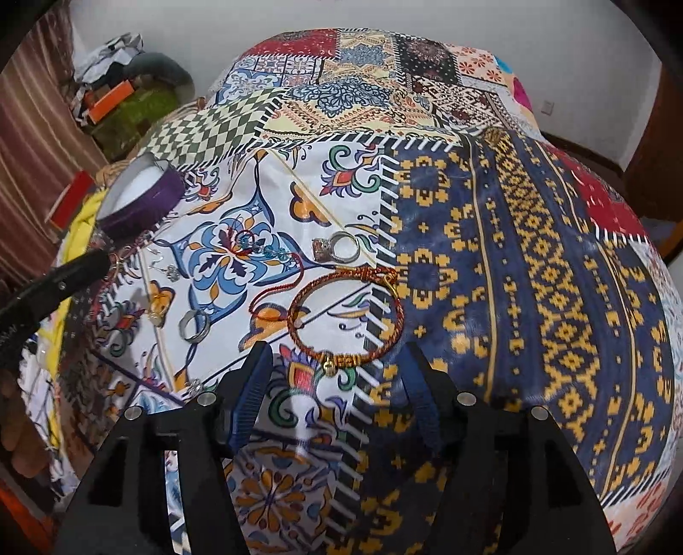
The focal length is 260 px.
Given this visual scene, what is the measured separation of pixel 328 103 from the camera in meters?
0.221

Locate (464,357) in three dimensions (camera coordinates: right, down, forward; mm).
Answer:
(58, 33, 104)

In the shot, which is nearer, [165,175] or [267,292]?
[267,292]

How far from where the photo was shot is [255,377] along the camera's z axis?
94mm

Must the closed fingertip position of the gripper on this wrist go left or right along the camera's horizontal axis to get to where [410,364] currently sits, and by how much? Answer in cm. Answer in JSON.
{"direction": "right", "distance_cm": 3.0}

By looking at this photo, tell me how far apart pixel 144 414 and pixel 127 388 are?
9.9 centimetres

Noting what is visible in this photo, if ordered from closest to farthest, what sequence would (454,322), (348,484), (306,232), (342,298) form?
(348,484) < (454,322) < (342,298) < (306,232)

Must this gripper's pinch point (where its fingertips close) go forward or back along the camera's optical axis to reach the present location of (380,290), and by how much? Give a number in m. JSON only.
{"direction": "forward", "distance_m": 0.019}

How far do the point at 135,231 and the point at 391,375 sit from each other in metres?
0.250

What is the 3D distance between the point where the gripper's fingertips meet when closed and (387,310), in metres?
0.038

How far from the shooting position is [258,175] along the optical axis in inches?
7.37

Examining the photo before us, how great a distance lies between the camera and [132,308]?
6.13 inches

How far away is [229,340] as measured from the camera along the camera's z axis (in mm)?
138

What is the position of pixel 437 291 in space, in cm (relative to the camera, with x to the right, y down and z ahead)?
(5.9, 0.5, 14.2)

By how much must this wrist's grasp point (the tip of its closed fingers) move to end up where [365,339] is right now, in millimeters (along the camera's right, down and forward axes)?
(16, -7, 6)

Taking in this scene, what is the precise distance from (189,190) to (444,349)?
256mm

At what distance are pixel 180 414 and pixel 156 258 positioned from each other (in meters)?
0.155

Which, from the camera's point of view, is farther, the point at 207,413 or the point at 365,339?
the point at 365,339

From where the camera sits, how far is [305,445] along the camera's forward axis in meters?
0.110

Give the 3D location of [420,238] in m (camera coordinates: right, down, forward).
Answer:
(0.056, -0.029, 0.163)

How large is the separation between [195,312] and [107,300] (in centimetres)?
9.7

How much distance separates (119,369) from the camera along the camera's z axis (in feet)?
0.421

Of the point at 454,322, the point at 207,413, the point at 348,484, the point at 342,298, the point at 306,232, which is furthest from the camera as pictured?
the point at 306,232

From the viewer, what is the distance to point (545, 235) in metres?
0.110

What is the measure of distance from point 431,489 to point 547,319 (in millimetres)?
84

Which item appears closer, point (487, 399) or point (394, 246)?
point (487, 399)

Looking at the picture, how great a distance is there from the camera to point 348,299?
147 mm
